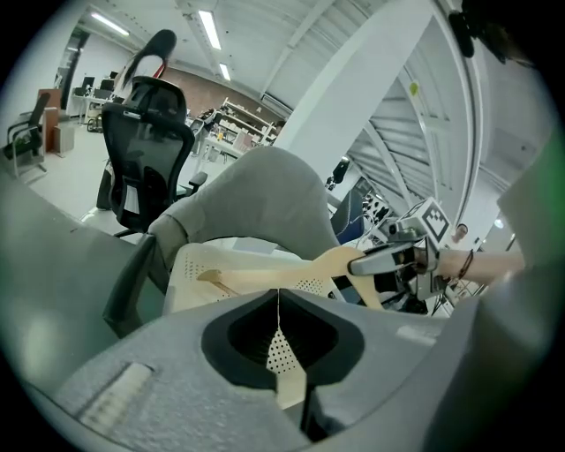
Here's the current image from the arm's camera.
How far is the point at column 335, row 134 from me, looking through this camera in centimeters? It's about 40.9 cm away.
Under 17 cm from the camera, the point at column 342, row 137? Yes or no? No.
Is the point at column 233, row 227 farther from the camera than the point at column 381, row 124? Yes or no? No.
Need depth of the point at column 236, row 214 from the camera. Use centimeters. The depth is 32.3 cm.
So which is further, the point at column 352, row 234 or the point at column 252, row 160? The more distant is the point at column 352, row 234.
